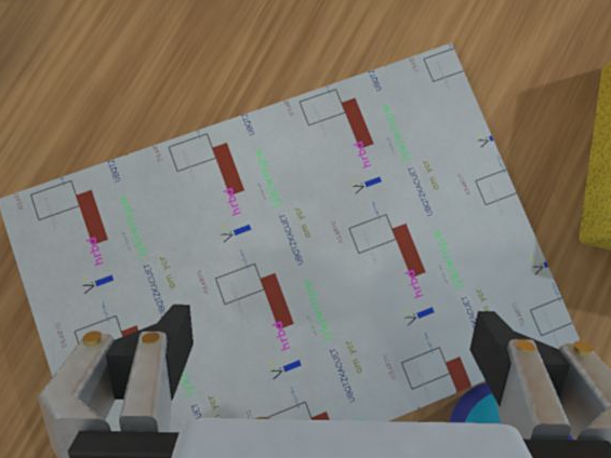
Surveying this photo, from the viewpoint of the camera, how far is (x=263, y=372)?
19.1 cm

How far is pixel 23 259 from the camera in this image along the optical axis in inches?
7.57

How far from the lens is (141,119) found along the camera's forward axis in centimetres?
21.4

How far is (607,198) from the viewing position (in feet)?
0.657

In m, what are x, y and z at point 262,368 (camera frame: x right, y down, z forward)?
(-0.018, 0.059, 0.191)

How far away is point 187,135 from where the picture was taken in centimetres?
20.1

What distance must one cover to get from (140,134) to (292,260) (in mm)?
94

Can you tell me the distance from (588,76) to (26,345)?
296mm

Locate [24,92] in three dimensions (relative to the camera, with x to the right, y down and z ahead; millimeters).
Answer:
(-132, -64, 213)

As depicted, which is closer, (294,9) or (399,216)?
(399,216)

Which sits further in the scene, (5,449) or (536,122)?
(536,122)

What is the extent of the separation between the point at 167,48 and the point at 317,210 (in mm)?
109

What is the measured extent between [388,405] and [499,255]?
8.1 cm

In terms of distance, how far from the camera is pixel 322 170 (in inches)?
7.95

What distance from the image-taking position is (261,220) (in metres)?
0.198

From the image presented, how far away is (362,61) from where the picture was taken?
0.222 metres
